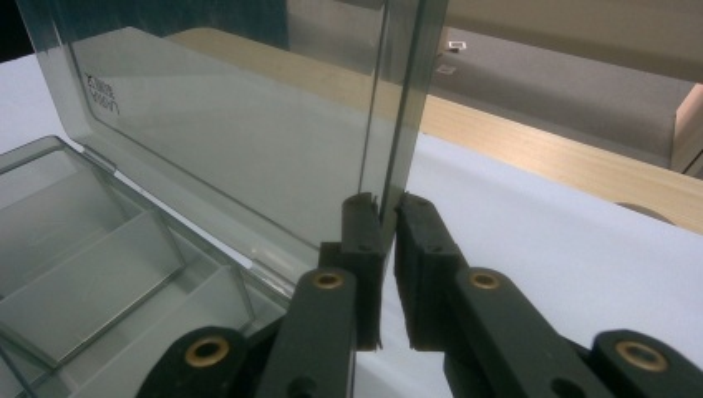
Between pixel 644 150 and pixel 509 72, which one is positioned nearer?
pixel 644 150

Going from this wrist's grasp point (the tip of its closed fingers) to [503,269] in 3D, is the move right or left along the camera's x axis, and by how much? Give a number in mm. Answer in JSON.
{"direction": "right", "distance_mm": 69}

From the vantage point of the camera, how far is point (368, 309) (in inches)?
3.08

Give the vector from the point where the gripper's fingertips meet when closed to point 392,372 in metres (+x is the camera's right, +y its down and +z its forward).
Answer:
(0.008, 0.064, 0.034)

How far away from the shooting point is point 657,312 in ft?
0.546

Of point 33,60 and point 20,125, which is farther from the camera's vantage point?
point 33,60

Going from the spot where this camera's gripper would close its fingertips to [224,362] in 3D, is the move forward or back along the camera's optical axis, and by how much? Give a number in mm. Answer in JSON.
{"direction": "back", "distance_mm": 59}

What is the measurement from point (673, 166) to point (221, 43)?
1.690 m

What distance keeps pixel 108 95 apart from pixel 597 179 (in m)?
0.330

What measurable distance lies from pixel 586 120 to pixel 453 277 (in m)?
1.824

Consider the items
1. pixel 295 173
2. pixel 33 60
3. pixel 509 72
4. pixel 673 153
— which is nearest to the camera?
pixel 295 173

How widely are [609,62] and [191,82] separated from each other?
146.7 centimetres

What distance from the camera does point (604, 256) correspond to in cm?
19.0

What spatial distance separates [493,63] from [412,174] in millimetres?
2012

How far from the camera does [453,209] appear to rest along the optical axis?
215 mm

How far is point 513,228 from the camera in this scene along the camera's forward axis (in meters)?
0.204

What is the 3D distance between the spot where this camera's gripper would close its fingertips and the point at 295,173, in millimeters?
53

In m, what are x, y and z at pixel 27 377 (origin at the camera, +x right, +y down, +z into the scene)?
(-0.119, 0.066, 0.132)

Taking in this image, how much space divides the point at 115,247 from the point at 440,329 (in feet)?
0.431

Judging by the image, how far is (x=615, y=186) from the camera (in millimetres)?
262

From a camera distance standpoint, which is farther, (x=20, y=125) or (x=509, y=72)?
(x=509, y=72)

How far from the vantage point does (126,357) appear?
10.5 cm

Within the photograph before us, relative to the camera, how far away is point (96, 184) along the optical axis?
0.575ft

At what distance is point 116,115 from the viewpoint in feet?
0.665

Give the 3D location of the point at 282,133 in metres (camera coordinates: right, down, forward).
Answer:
(-0.027, -0.026, 0.145)

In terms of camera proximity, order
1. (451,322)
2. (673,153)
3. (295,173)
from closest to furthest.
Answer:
(451,322)
(295,173)
(673,153)

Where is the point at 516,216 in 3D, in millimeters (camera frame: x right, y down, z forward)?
(97, 10, 210)
